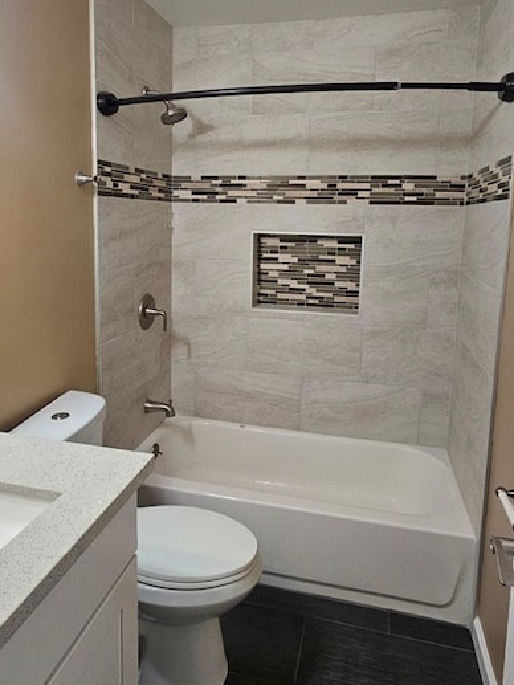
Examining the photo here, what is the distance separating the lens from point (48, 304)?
162cm

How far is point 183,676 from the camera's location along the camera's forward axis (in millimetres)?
1644

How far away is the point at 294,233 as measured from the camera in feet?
8.18

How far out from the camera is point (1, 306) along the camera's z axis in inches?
55.8

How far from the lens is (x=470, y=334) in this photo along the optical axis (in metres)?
2.11

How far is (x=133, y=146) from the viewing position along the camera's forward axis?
6.79 ft

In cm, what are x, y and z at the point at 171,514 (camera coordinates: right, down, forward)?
(-30, 58, 178)

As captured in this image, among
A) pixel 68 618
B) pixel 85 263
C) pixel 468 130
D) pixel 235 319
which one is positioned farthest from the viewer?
pixel 235 319

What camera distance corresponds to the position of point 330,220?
7.98 ft

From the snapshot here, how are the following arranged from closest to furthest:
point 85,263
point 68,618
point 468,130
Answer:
point 68,618 < point 85,263 < point 468,130

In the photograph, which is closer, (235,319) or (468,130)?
(468,130)

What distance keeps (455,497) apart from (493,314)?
0.84m

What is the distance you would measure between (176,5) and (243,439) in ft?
7.06

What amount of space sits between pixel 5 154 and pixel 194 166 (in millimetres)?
1279

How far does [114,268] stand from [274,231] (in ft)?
2.88

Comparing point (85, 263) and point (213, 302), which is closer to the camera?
point (85, 263)

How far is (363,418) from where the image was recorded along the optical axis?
2613 mm

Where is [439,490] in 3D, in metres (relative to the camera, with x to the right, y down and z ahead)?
(0.82, 0.65, 2.39)

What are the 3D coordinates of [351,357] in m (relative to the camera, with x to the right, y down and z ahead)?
(0.47, 0.06, 2.56)

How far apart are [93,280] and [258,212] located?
977mm

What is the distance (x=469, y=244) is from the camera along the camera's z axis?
2193 millimetres

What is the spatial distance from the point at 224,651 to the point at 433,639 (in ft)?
2.49

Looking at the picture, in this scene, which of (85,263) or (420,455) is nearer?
(85,263)
